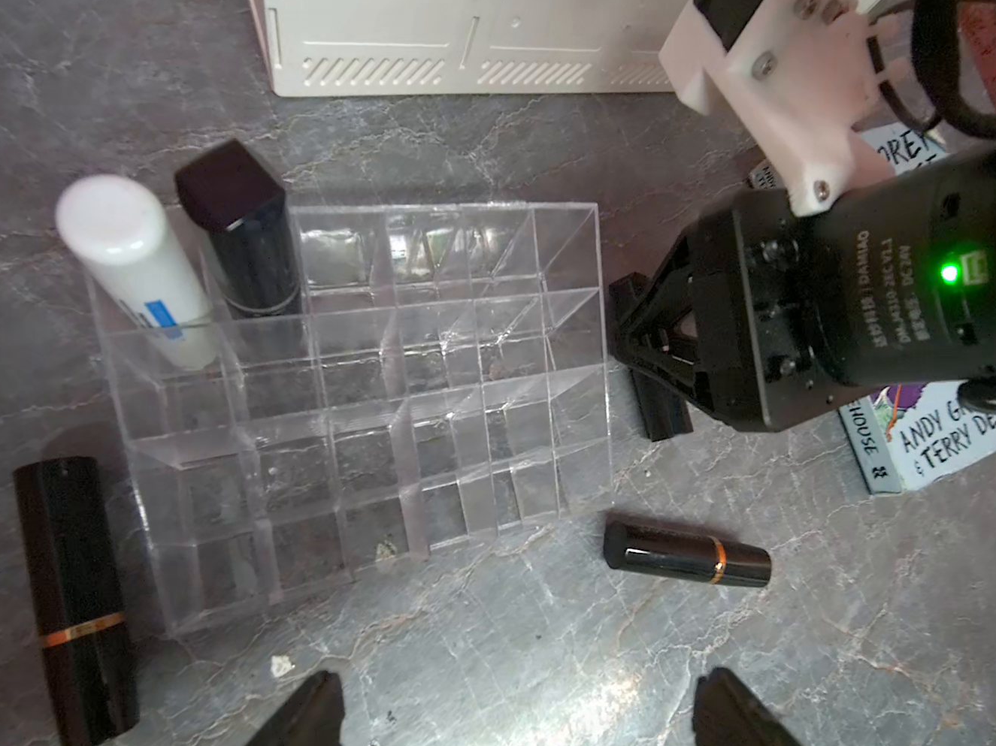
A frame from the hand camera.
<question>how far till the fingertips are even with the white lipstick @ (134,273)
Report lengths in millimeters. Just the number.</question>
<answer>44</answer>
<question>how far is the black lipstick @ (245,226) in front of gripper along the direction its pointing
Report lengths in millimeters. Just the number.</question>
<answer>46</answer>
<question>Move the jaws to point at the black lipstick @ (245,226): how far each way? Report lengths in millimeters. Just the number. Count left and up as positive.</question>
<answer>(56, 72)</answer>
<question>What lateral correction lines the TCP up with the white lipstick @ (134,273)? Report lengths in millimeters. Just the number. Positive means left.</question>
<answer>80</answer>
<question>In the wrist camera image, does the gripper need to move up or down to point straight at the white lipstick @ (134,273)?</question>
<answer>up</answer>
